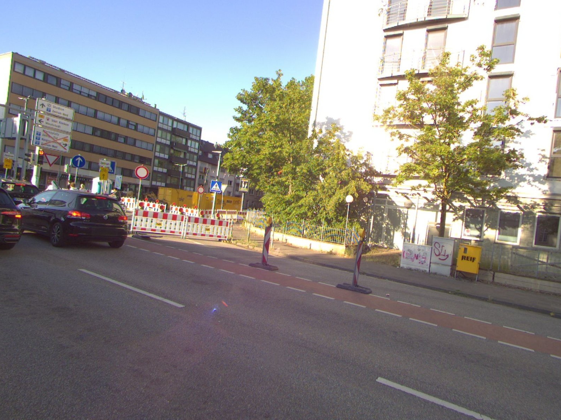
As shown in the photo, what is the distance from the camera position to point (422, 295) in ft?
29.7

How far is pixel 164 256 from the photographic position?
33.1 ft

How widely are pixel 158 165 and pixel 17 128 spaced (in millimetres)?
37998

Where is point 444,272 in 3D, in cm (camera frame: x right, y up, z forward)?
(622, -229, 1269)

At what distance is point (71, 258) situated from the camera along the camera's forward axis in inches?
318

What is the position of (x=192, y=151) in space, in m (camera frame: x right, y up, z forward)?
(-19.42, 12.44, 78.90)

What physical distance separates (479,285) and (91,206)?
1244cm

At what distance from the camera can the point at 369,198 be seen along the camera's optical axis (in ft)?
66.6

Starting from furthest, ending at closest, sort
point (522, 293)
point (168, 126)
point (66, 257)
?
point (168, 126), point (522, 293), point (66, 257)

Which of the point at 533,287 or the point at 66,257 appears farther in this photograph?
the point at 533,287

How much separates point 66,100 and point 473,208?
198 feet

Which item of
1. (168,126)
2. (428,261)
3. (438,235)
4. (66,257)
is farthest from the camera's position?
(168,126)

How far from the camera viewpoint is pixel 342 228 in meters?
17.1

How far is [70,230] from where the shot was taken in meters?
9.08

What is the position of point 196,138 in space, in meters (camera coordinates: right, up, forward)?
(-18.69, 15.42, 79.55)

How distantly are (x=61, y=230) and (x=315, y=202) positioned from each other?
10.9 m

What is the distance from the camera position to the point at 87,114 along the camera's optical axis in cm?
5938

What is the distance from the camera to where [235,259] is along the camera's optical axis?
1161cm

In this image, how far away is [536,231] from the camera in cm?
1583

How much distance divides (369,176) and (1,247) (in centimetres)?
1610

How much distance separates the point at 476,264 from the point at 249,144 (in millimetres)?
12507

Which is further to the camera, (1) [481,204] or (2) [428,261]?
(1) [481,204]

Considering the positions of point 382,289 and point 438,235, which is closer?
point 382,289
